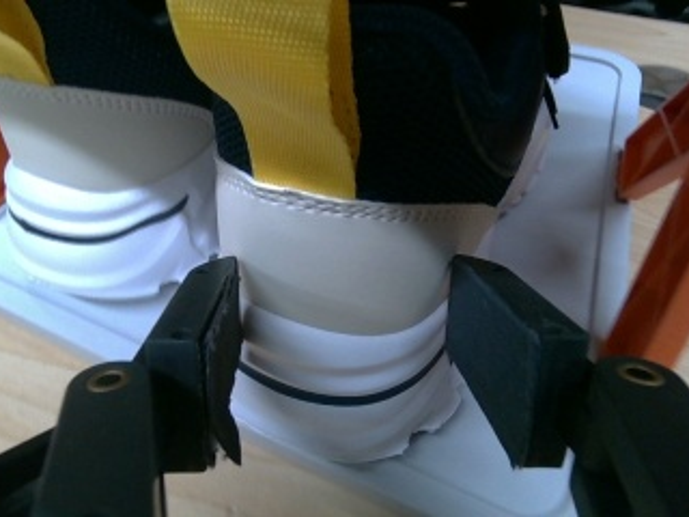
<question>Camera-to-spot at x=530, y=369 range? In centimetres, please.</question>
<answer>7.2 centimetres</answer>
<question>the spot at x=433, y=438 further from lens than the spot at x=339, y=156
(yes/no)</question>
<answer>yes</answer>
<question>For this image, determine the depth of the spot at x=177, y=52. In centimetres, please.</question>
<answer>12.3 centimetres</answer>
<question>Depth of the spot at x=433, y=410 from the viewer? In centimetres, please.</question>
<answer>13.1 centimetres</answer>
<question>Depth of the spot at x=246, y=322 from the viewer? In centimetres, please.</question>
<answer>9.7 centimetres</answer>
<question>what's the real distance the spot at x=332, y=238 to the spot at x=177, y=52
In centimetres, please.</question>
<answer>7.1 centimetres</answer>
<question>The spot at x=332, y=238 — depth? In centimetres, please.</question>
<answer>9.9 centimetres</answer>
